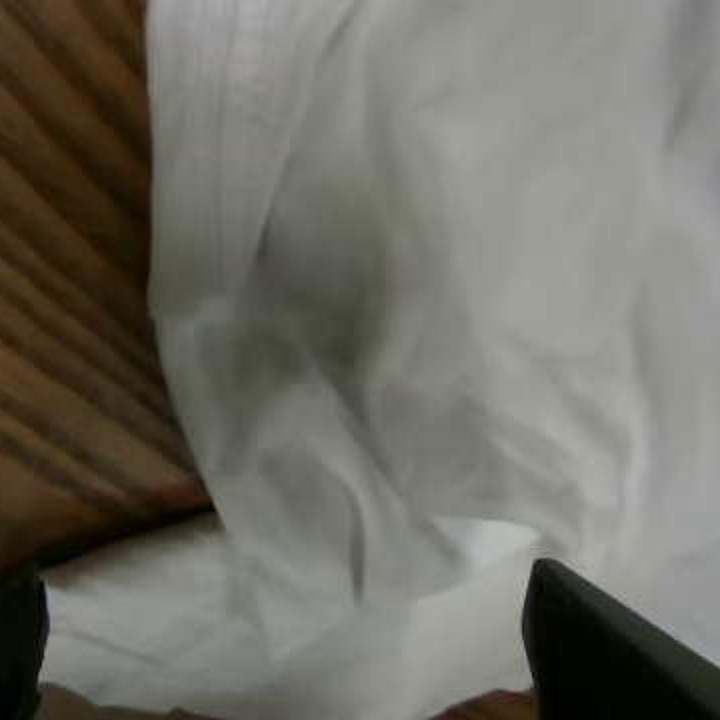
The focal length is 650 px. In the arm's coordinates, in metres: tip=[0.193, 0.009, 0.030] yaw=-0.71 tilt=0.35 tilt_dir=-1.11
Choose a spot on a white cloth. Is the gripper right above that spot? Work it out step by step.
White cloth: pixel (541, 221)
Where the gripper would land: (216, 411)
Offset right in the picture ≈ 0.068 m
Offset up in the picture ≈ 0.032 m
Picture right, in the arm's axes = (cos(yaw), sin(yaw)) = (cos(-0.71), sin(-0.71)) = (0.758, -0.652)
Picture up, in the arm's axes = (-sin(yaw), cos(yaw)) = (0.652, 0.758)
Move = offset right × picture right + offset up × picture up = 0.068 × (0.758, -0.652) + 0.032 × (0.652, 0.758) = (0.072, -0.020) m
Target = tip + move = (0.193, 0.009) + (0.072, -0.020) = (0.265, -0.011) m
Length of the move = √(0.072² + (-0.020)²) = 0.075 m
Lined up (within 0.02 m)? 0.075 ≥ 0.02, so no
